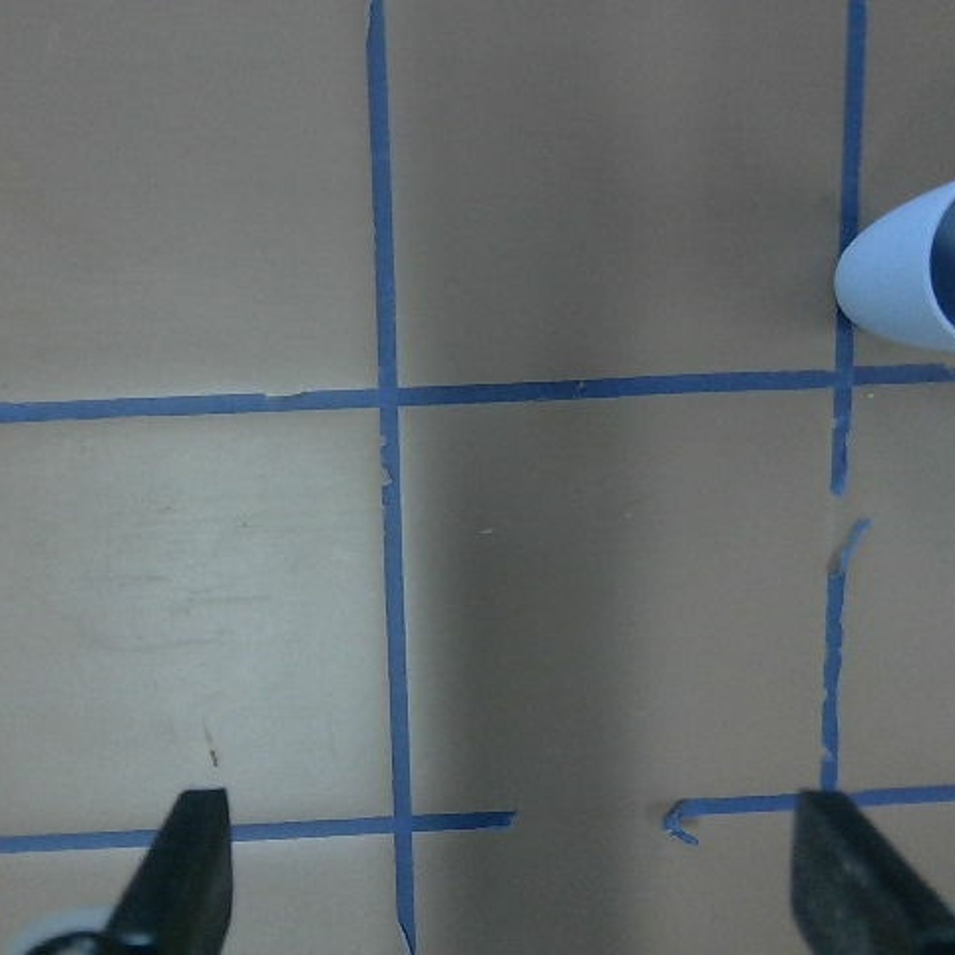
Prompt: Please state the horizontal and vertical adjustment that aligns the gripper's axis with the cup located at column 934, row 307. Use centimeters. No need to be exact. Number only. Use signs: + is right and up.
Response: [19, 10]

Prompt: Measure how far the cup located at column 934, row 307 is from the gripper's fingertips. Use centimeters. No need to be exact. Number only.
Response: 32

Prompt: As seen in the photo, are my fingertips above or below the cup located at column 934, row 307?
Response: below

